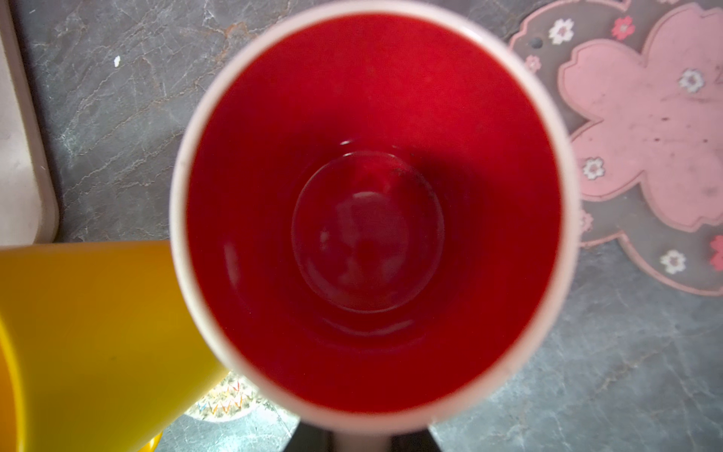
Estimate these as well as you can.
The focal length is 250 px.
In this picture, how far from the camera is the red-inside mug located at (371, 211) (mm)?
Somewhere near 127 millimeters.
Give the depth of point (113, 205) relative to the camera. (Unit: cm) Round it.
18 centimeters.
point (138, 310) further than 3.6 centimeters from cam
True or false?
true
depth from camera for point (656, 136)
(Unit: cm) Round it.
Its depth is about 12 centimeters.
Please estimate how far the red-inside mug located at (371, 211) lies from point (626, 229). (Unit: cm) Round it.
Looks like 13 centimeters.
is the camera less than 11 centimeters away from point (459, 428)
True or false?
false
